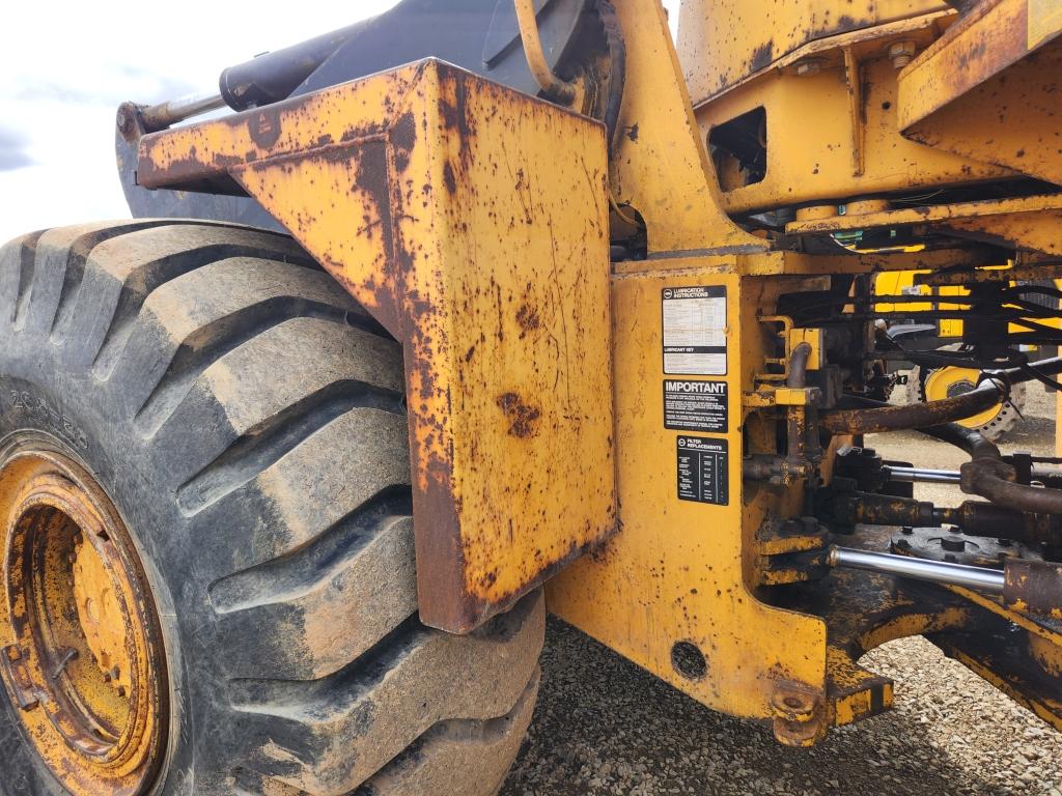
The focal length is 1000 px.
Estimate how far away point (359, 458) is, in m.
1.906
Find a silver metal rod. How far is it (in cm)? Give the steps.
Location: (920, 569)
Endpoints: (829, 557), (1003, 581)
Size in the image = √((1003 − 829)² + (581 − 557)²) = 176 px
Real size ≈ 40.7 cm
Distance = focal length × real size ÷ size in the image = 1000 × 40.7 ÷ 176 = 231.2 cm
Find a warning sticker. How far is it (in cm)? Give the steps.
Location: (695, 330)
Endpoints: (695, 288), (695, 374)
Size in the image = 374 − 288 = 86 px
Real size ≈ 19.7 cm
Distance = focal length × real size ÷ size in the image = 1000 × 19.7 ÷ 86 = 229.1 cm
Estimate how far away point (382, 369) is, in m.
2.038
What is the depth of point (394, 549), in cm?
189.7
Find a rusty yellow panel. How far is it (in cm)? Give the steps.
Location: (454, 299)
Endpoints: (361, 82), (569, 558)
Size in the image = √((569 − 361)² + (558 − 82)²) = 519 px
Real size ≈ 100.5 cm
Distance = focal length × real size ÷ size in the image = 1000 × 100.5 ÷ 519 = 193.6 cm
